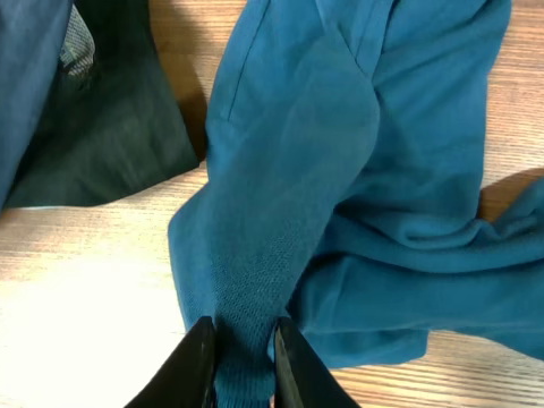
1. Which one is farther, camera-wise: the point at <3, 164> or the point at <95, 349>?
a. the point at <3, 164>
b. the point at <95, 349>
b
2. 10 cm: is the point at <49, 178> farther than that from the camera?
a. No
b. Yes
b
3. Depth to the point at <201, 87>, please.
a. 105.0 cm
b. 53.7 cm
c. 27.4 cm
c
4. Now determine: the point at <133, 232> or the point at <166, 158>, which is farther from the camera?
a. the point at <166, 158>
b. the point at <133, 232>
b
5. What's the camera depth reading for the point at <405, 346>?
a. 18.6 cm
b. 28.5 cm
b
